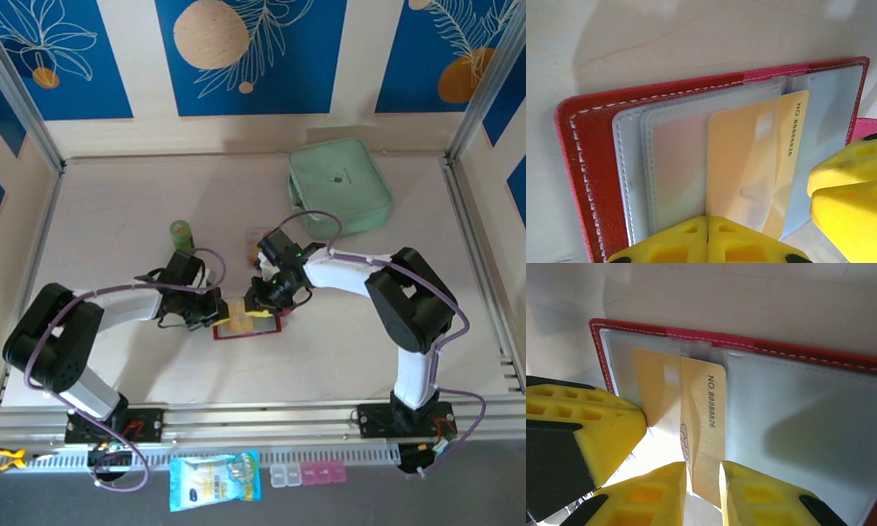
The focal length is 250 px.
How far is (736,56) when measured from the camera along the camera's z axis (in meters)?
0.09

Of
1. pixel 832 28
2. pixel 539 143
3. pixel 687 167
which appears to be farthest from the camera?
pixel 832 28

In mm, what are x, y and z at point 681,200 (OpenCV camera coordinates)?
(-6, 22, 81)

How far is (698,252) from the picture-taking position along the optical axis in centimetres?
6.5

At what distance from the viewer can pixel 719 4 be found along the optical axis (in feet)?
0.25

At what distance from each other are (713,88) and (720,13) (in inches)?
0.90

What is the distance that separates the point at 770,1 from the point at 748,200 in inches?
3.06

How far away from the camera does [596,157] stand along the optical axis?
0.06 metres

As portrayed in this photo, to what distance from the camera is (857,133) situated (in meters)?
0.17

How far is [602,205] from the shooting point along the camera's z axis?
6.7cm

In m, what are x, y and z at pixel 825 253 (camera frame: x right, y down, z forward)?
(0.126, 0.123, 0.246)

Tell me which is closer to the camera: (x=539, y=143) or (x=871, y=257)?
(x=539, y=143)

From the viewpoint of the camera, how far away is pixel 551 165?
6.1 centimetres

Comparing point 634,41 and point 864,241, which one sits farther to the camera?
point 864,241

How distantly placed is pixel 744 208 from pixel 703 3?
8.0 cm

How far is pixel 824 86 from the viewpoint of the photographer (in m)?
0.12

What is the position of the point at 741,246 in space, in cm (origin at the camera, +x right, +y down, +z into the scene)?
(1.1, 3.3, 7.1)

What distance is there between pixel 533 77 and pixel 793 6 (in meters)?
0.09

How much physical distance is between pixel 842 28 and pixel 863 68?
37 mm

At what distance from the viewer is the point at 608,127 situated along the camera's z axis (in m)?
0.06

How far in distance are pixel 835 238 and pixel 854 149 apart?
0.152 ft

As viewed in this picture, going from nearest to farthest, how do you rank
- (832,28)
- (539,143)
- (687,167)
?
1. (539,143)
2. (687,167)
3. (832,28)
